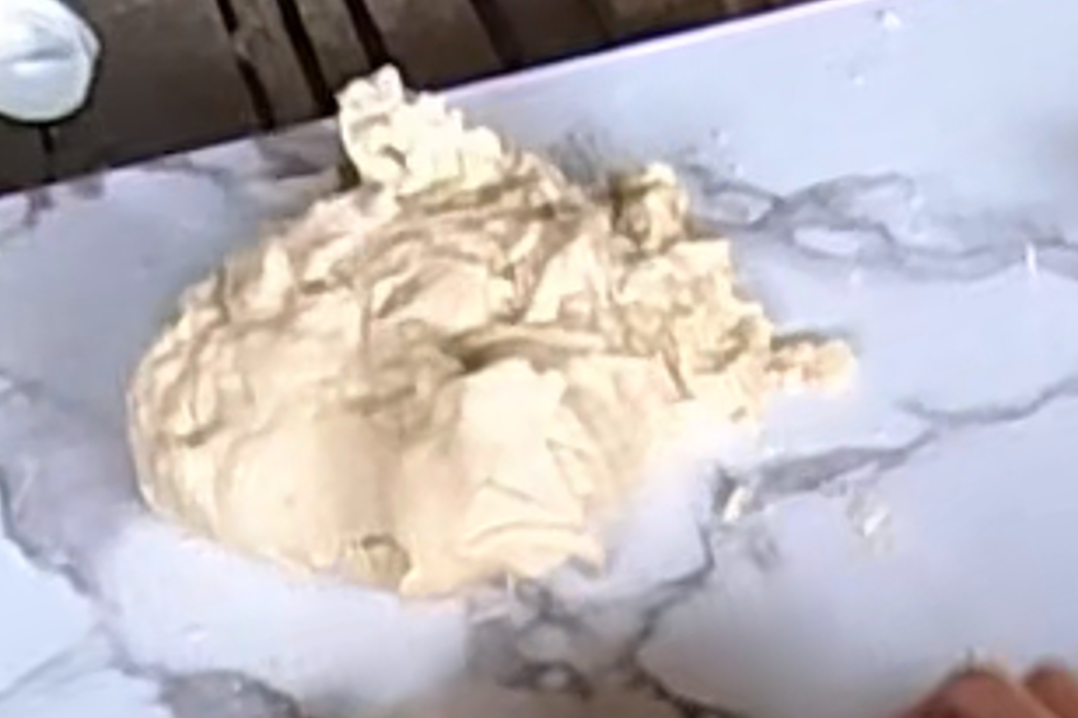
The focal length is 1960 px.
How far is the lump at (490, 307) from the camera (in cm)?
54.4
